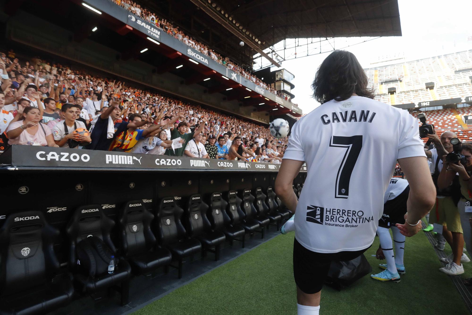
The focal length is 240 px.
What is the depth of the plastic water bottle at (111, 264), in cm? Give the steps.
Edges: (112, 255), (110, 274)
Actual span: about 19.9 cm
Span in pixels = sqrt((112 - 110)^2 + (274 - 255)^2) = 19 px
Depth = focal length * actual span / span in pixels = 240 * 19.9 / 19 = 251.4 cm
